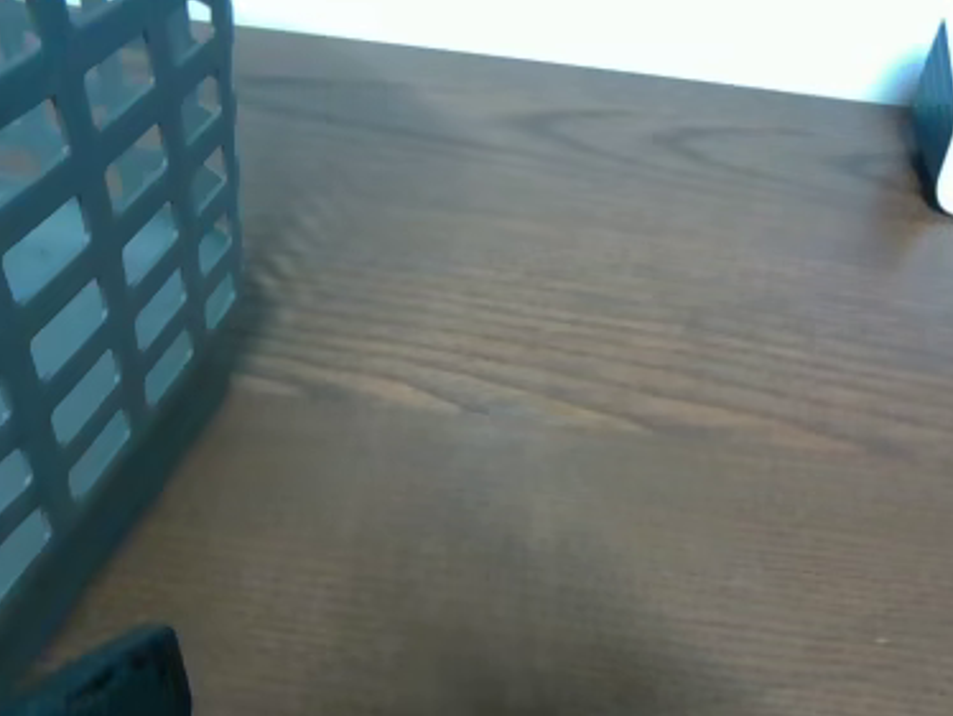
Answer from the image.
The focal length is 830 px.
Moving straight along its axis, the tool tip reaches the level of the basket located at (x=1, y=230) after 0.087 m.
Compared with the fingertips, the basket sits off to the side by 0.113 m to the left.
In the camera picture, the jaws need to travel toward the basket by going up.
